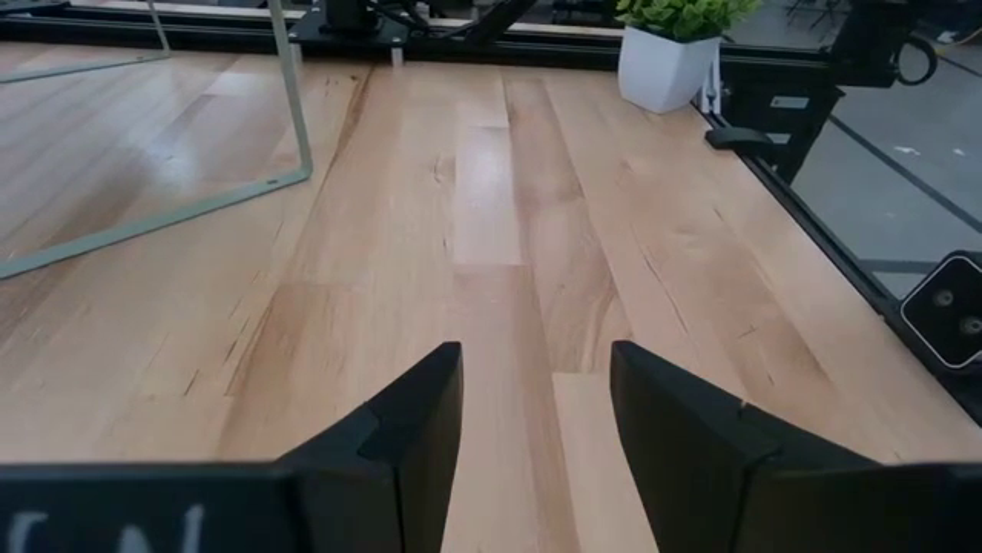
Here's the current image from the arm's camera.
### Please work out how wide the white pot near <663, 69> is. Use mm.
~83 mm

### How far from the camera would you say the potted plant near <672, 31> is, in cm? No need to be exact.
~43 cm

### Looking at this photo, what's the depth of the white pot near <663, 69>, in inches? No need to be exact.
~18 in

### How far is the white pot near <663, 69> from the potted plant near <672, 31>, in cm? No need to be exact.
~3 cm

